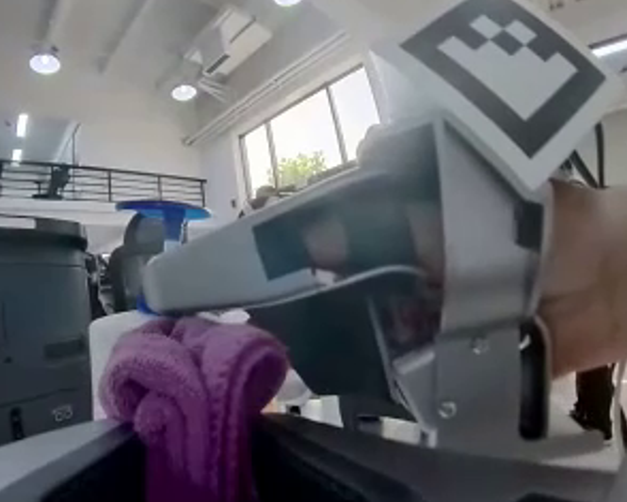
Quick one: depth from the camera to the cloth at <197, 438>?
0.074 metres

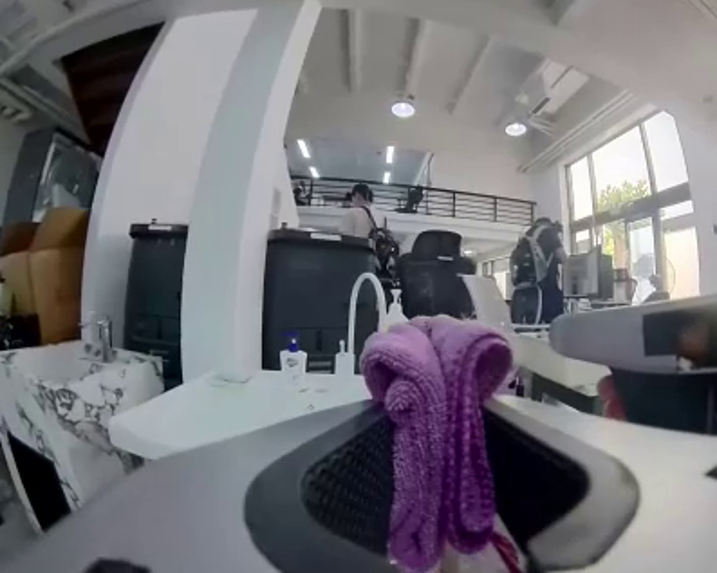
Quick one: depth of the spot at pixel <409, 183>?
6.331 metres

